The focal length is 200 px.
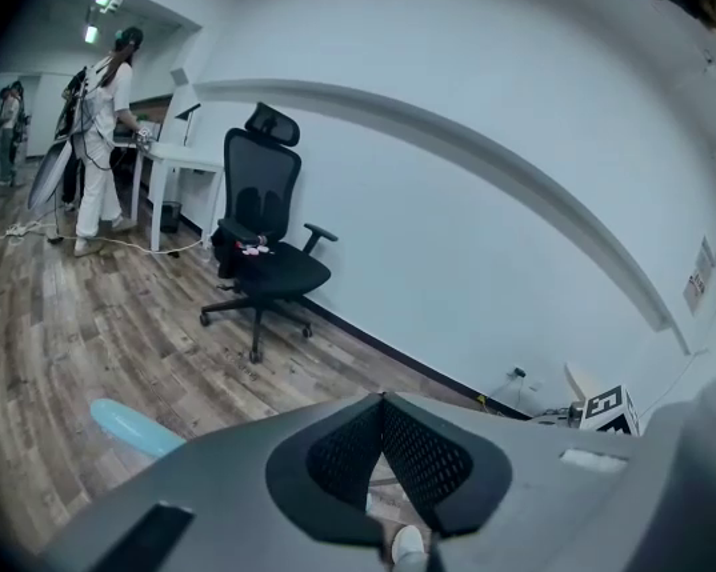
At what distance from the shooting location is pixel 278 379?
0.945 m

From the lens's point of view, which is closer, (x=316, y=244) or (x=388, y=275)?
(x=388, y=275)

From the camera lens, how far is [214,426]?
61.6 centimetres

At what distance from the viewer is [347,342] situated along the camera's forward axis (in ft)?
4.629

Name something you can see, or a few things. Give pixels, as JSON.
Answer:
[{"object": "dustpan grip", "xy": [134, 428]}]

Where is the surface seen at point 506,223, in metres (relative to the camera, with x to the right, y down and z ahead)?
(0.840, -0.372, 0.956)

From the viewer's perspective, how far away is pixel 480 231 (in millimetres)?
1022

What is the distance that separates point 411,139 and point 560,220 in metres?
1.016

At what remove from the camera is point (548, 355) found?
1.029 metres

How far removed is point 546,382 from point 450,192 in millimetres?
1578

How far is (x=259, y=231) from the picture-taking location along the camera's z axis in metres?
1.119

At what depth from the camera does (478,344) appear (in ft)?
3.933

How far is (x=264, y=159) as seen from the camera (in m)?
0.988

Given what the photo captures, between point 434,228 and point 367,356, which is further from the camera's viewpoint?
point 367,356

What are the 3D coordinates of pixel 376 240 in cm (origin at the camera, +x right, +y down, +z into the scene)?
(11.5, -28.7, 125.2)

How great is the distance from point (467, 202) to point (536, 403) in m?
1.689

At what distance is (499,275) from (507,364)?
68.2 cm
